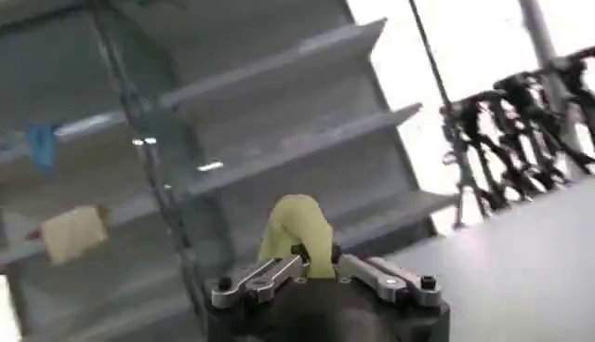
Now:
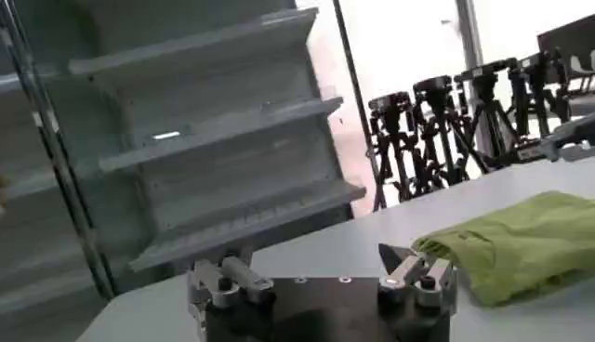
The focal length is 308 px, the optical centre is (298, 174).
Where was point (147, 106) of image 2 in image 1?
[220, 131]
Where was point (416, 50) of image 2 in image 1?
[479, 52]
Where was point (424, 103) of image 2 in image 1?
[504, 103]
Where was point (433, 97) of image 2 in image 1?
[514, 95]
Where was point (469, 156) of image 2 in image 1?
[563, 154]
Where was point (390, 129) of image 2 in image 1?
[471, 132]
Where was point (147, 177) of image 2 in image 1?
[223, 200]
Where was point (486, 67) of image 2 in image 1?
[573, 56]
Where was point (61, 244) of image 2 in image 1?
[148, 270]
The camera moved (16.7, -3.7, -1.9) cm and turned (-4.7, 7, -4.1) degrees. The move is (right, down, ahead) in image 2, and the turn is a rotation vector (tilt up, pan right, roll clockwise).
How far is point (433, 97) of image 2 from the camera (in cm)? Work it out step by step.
Same point in image 1: (514, 95)
Lens distortion: small
Corrected for the turn = (514, 95) rotated by (4.7, -7, 4.1) degrees = (471, 88)
Disparity in x = 471 − 433 = 38 px
Pixels from centre = 471 − 298 = 173 px
Depth = (focal length × move right − pixels from centre × move ahead) / disparity = (308 × 16.7 − 173 × (-1.9)) / 38 = (5143.6 − (-328.7)) / 38 = 5472.3 / 38 = 144.0 cm
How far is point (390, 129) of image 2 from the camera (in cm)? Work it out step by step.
Same point in image 1: (471, 132)
Lens distortion: small
Corrected for the turn = (471, 132) rotated by (4.7, -7, 4.1) degrees = (430, 120)
Disparity in x = 430 − 390 = 40 px
Pixels from centre = 430 − 298 = 132 px
Depth = (focal length × move right − pixels from centre × move ahead) / disparity = (308 × 16.7 − 132 × (-1.9)) / 40 = (5143.6 − (-250.8)) / 40 = 5394.4 / 40 = 134.9 cm
